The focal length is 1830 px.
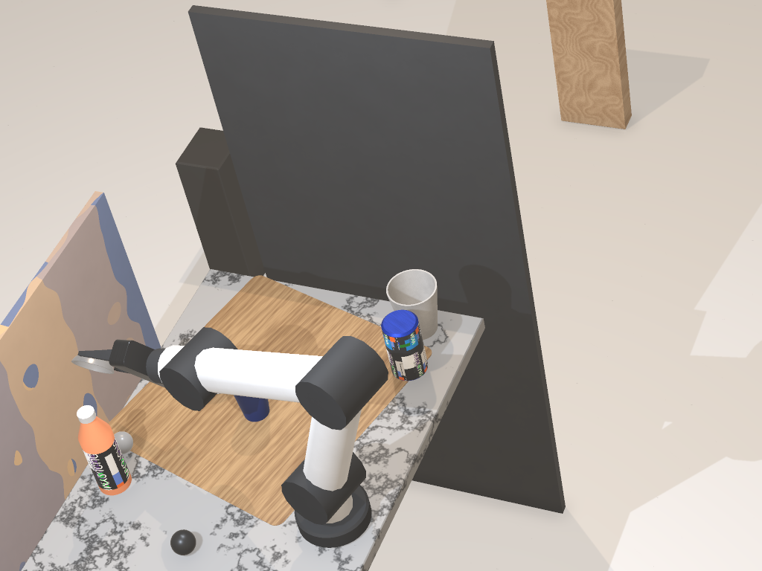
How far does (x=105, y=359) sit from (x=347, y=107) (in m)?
0.643

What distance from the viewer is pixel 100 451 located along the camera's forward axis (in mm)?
3094

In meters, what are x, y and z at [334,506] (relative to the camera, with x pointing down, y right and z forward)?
(0.357, -0.075, 2.947)

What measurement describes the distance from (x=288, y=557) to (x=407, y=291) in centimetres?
57.0

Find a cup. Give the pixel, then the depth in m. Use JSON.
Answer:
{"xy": [416, 297], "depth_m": 3.331}

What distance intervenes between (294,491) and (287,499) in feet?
0.151

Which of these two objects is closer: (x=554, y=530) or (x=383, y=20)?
(x=554, y=530)

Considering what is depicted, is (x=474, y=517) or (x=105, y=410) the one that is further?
(x=474, y=517)

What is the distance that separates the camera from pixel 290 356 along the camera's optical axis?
281.0 centimetres

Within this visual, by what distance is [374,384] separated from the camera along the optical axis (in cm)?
270.4

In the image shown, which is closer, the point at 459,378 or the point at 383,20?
the point at 459,378

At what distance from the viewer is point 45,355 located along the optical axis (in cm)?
342.2

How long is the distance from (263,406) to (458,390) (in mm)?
710

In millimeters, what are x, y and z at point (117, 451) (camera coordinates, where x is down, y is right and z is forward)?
(284, -451, 3126)

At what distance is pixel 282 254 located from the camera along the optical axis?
146.72 inches

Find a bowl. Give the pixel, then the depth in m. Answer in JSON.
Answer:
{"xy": [94, 364], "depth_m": 3.277}

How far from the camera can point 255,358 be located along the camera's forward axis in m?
2.870

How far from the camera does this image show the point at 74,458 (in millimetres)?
3578

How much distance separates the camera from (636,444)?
161.51 inches
